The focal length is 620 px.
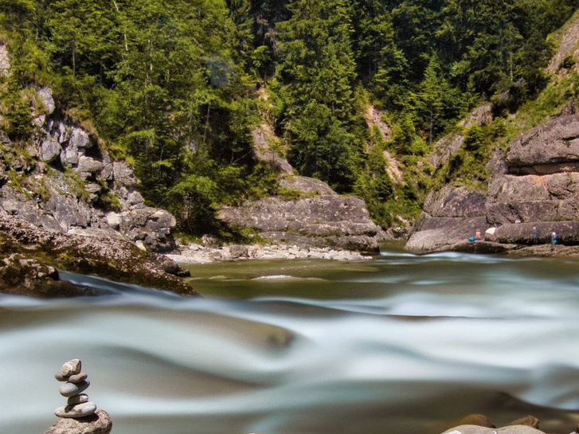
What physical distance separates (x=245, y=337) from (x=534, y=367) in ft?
10.5

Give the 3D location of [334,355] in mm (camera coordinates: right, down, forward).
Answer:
(509, 1557, 6707)

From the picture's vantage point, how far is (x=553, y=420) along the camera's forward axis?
4936 millimetres

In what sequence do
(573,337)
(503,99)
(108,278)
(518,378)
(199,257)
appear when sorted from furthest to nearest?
(503,99) > (199,257) > (108,278) > (573,337) > (518,378)

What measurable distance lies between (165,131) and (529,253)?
17534 mm

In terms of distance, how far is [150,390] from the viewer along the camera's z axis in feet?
17.5

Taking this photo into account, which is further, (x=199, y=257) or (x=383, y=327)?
(x=199, y=257)

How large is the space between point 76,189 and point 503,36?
130ft

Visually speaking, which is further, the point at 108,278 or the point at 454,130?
the point at 454,130

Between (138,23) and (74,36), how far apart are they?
3.54 m

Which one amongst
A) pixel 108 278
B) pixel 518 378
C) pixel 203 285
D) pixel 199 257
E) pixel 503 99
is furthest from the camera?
pixel 503 99

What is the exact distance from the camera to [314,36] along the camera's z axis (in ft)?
152

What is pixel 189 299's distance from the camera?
9.90 meters

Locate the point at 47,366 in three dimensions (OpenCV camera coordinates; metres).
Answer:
(-2.15, 1.36, 5.49)

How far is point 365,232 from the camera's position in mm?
28737

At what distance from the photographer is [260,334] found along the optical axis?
7249 mm

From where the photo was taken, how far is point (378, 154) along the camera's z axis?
1996 inches

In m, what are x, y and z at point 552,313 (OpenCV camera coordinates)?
(4.10, 1.52, 9.32)

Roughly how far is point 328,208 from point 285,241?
350 centimetres

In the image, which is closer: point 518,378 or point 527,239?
point 518,378

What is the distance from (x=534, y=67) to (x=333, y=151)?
61.6 feet

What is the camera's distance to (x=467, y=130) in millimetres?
49532

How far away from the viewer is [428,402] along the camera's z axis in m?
5.35
